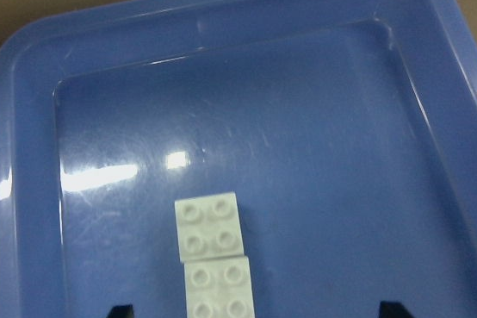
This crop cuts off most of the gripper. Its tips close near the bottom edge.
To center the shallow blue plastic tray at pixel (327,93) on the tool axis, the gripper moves 2.0 inches to the right and 3.7 inches up.
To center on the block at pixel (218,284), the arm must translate left.
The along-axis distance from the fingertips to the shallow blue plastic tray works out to 3.7 inches.
